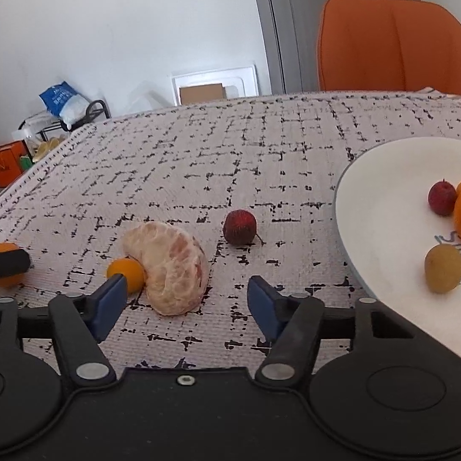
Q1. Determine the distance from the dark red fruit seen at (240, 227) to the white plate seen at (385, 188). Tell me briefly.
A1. Estimated: 10.9 centimetres.

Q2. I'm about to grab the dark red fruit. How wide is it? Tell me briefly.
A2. About 2.3 centimetres across.

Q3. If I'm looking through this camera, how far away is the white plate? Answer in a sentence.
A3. It's 19.2 centimetres away.

